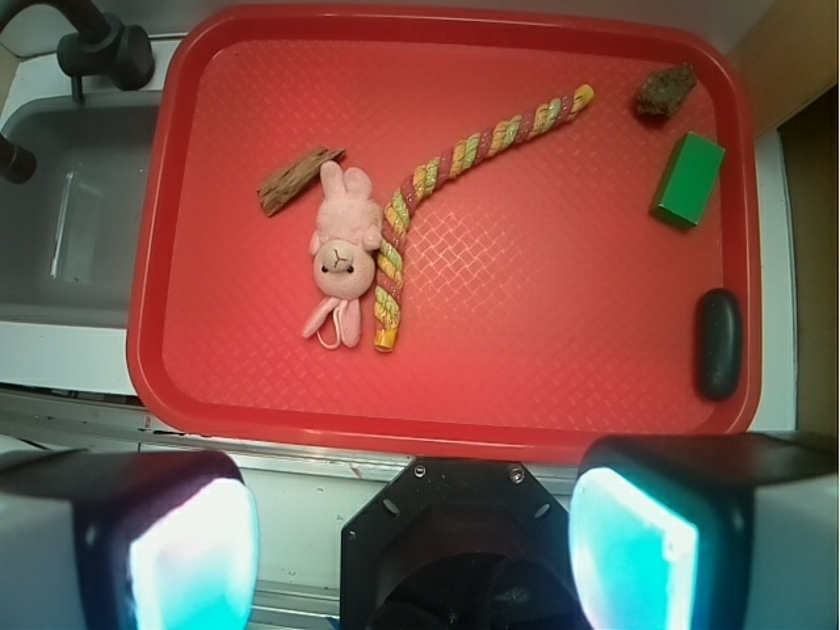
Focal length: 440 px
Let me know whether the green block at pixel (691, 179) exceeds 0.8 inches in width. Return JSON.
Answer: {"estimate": true}
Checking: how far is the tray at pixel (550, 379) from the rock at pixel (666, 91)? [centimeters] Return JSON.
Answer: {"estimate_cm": 21.0}
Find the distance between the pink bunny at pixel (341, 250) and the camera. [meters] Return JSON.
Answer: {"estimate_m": 0.257}
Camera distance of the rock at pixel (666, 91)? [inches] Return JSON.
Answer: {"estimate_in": 10.9}
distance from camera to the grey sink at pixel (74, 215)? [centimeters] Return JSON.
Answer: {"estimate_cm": 29.9}
